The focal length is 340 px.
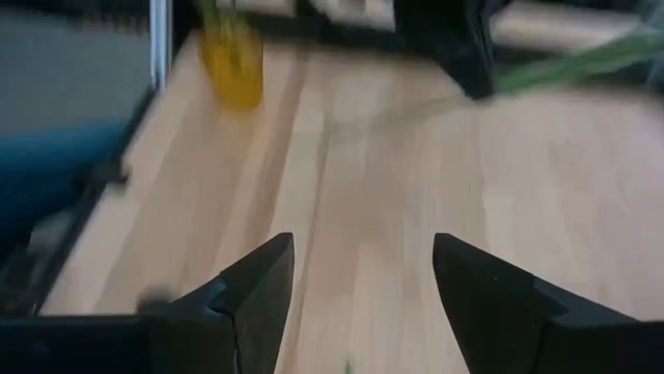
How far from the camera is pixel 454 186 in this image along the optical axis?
0.396m

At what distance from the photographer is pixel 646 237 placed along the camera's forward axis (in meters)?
0.379

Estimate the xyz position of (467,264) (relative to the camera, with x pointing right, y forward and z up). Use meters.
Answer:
(0.033, 0.083, -0.019)

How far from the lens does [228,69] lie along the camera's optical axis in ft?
1.239

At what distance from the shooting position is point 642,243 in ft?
1.229

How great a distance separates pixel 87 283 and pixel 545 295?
37.3cm

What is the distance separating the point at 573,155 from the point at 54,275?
0.603 meters

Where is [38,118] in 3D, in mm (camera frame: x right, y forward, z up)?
(-1243, 1398, 294)

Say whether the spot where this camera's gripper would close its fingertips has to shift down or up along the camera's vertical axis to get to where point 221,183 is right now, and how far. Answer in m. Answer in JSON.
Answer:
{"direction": "up", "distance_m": 0.025}

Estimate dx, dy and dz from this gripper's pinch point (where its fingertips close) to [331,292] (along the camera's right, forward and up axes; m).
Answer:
(-0.013, 0.214, -0.081)

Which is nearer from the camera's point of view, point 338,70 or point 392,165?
point 392,165

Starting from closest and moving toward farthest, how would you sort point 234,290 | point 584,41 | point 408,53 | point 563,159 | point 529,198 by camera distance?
point 234,290 < point 529,198 < point 563,159 < point 408,53 < point 584,41

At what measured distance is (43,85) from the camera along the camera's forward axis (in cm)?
149.6

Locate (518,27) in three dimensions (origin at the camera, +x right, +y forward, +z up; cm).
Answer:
(31.5, 56.8, 27.5)

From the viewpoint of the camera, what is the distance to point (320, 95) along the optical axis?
45.9 cm

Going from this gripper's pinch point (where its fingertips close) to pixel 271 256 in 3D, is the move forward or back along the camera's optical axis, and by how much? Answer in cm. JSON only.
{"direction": "back", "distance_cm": 2.4}

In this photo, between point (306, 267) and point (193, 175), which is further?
point (193, 175)

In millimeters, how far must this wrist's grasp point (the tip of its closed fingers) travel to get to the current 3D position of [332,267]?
235

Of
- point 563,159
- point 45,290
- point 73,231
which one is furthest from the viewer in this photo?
point 563,159

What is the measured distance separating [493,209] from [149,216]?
1.239 ft

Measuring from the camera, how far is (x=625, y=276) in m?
0.353

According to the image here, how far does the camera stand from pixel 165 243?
1.103 feet

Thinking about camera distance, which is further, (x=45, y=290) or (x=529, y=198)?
(x=529, y=198)

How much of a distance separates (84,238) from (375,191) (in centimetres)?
30.5

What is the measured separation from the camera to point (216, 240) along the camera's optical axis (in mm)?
342

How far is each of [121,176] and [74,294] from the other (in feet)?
0.413
